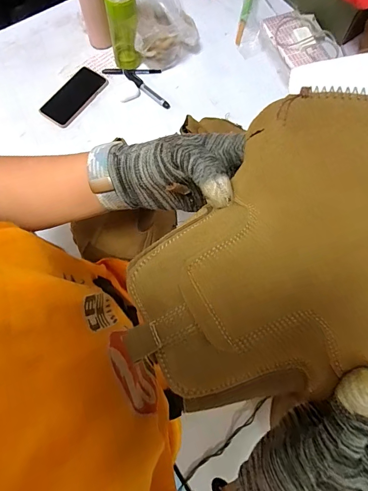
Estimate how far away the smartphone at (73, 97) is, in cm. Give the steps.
Opposite edges: (50, 120), (98, 73)
Real size across the line of sight ≈ 15.7 cm
Size in the image = √((98 - 50)² + (120 - 73)²) = 67 px
Focal length ≈ 340 px
Distance from the camera = focal length · real size / size in the image = 340 · 15.7 / 67 = 79.7 cm
